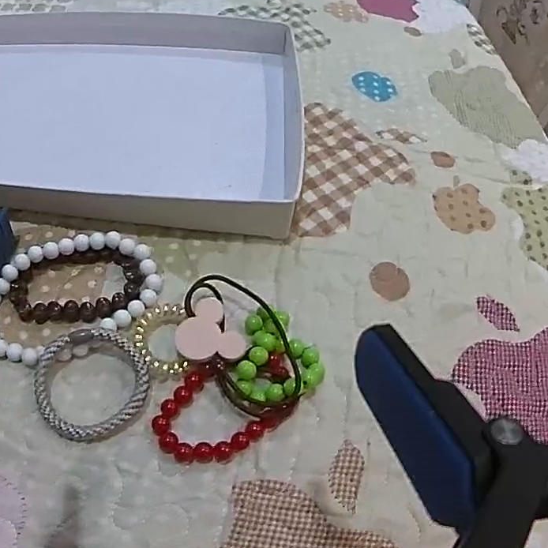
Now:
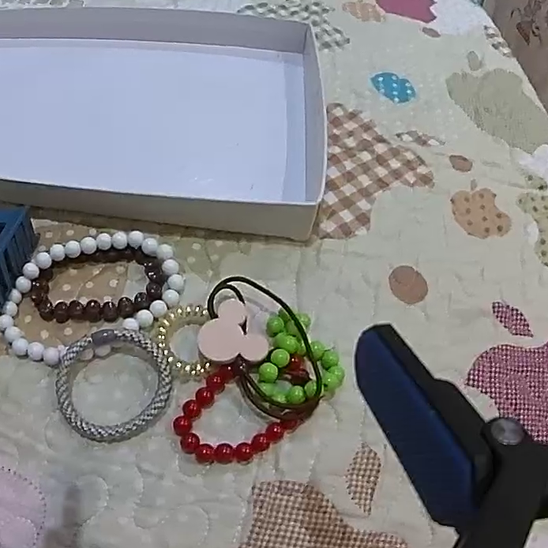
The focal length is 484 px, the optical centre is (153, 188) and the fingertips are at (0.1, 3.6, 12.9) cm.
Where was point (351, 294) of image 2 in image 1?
[331, 291]
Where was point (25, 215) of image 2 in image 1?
[4, 218]
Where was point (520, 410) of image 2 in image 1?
[508, 405]
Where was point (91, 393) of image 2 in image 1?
[69, 393]
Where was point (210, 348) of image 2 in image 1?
[187, 347]
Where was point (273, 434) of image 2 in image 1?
[253, 433]
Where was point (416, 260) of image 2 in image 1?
[398, 256]
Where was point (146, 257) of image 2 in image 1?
[124, 257]
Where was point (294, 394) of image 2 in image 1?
[274, 392]
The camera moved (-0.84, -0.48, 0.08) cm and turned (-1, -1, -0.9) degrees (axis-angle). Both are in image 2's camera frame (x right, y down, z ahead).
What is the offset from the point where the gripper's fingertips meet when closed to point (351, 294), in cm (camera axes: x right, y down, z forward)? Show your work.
Same point in image 1: (331, 291)
Lens distortion: too large to triangulate
Depth ≈ 25.4 cm
Right of the camera ≈ 11.3 cm
Down from the camera ≈ 6.0 cm
From the fingertips = (right, down, depth) − fingertips = (11.3, 6.0, 25.4) − (0.1, 3.6, 12.9) = (11.2, 2.4, 12.5) cm
Would the fingertips close on that exact spot? no
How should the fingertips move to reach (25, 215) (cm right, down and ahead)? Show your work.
Same point in image 1: (4, 218)
Lens distortion: too large to triangulate
Depth ≈ 27.4 cm
Right of the camera ≈ -7.4 cm
Down from the camera ≈ 1.6 cm
From the fingertips = (right, down, depth) − fingertips = (-7.4, 1.6, 27.4) − (0.1, 3.6, 12.9) = (-7.5, -2.0, 14.5) cm
Would the fingertips close on that exact spot? no
